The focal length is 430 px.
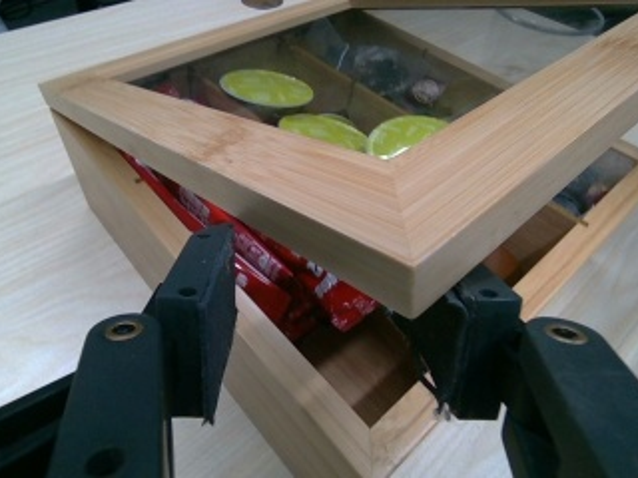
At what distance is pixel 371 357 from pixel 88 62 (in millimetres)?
366

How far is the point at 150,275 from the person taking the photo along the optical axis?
217 mm

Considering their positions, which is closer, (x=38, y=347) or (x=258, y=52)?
(x=38, y=347)

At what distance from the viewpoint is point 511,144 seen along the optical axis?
0.308ft

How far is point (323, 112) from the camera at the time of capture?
24.4 centimetres

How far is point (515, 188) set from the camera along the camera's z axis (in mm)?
83

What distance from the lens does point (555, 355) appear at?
0.064 m

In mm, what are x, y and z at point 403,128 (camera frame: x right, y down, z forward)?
(41, -55, 217)

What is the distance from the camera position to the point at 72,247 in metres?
0.247

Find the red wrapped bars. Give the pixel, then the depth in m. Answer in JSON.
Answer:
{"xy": [286, 271], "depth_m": 0.168}

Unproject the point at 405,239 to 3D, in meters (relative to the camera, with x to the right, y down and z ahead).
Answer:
(0.014, 0.000, 0.072)

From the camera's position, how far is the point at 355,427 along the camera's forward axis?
0.129 m

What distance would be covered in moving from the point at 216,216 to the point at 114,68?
4.37 inches

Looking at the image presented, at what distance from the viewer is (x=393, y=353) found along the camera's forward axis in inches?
8.77

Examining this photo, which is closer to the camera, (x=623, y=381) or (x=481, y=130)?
(x=623, y=381)

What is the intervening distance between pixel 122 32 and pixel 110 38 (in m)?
0.017

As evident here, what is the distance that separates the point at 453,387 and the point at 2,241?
272 millimetres

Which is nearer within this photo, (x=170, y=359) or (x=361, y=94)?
(x=170, y=359)
